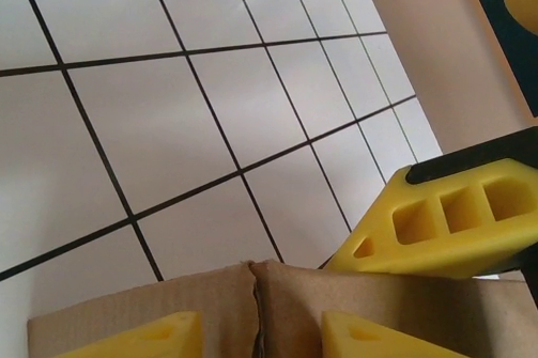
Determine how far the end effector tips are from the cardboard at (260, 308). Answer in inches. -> 0.3
